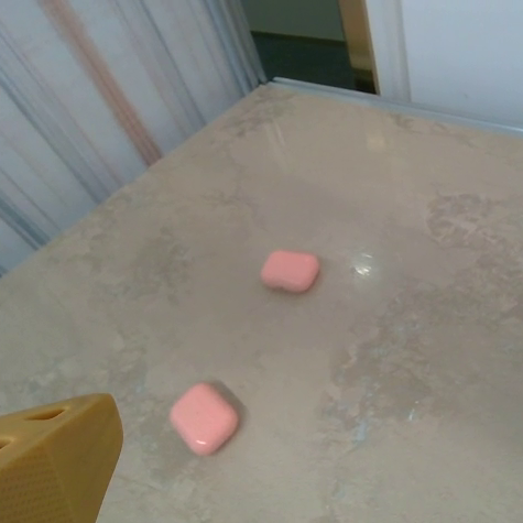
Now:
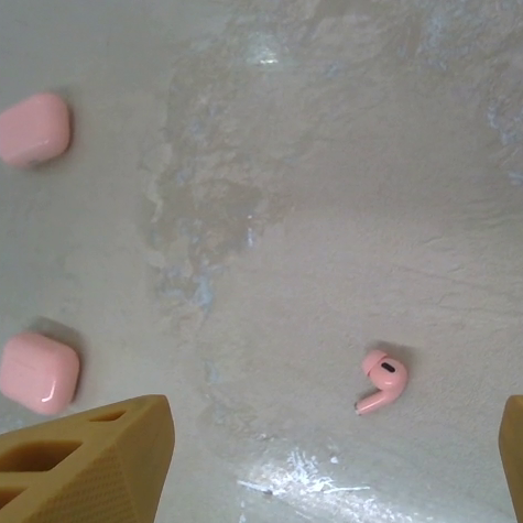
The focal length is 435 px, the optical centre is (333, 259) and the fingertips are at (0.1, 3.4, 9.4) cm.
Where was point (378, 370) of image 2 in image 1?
out of view
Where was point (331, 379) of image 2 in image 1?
out of view
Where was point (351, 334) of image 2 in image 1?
[462, 519]
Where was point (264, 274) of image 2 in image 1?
[412, 444]
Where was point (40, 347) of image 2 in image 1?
[218, 402]
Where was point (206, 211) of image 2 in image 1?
[386, 382]
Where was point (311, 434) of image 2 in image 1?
out of view
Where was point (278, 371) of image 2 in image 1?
[393, 517]
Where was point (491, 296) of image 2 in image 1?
out of view
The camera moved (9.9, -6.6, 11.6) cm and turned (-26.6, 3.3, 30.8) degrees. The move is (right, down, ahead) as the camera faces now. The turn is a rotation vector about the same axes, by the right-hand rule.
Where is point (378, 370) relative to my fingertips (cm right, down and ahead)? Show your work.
Same point in image 1: out of view, so can't triangulate
Estimated depth ≈ 19.2 cm
Right of the camera = (x - centre x) · depth / focal length = (378 - 333) · 19.2 / 435 = 2.0 cm
Down from the camera = (y - centre y) · depth / focal length = (370 - 259) · 19.2 / 435 = 4.9 cm
From the fingertips = (right, down, depth) - fingertips = (2.0, 4.9, 19.2) - (0.1, 3.4, 9.4) = (1.9, 1.5, 9.8) cm
Would the fingertips close on that exact spot? no
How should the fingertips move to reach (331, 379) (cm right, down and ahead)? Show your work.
Same point in image 1: out of view, so can't triangulate
Estimated depth ≈ 21.3 cm
Right of the camera = (x - centre x) · depth / focal length = (331 - 333) · 21.3 / 435 = -0.1 cm
Down from the camera = (y - centre y) · depth / focal length = (379 - 259) · 21.3 / 435 = 5.9 cm
From the fingertips = (right, down, depth) - fingertips = (-0.1, 5.9, 21.3) - (0.1, 3.4, 9.4) = (-0.2, 2.5, 11.9) cm
Would the fingertips close on that exact spot? no
